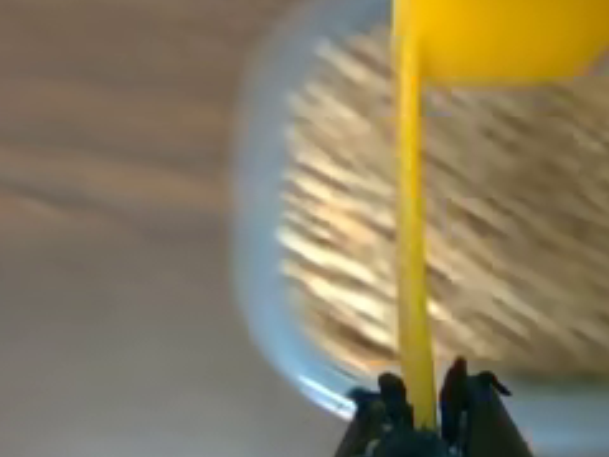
Is the surface at (x=105, y=389) in excess of 10 centimetres from the lens?
Yes.
how far away is the surface at (x=605, y=156) from the camera in this shot
22.7 centimetres.
What distance separates the surface at (x=1, y=133) from the camera?
29.2 centimetres.
Next, the distance between the surface at (x=8, y=11) and the surface at (x=90, y=92).
4.3 centimetres.
For this image, determine the depth of the surface at (x=8, y=11).
29.8 centimetres.
In three-dimensional space, how far apart are the surface at (x=605, y=156) and the surface at (x=135, y=346)?
16.0 centimetres.
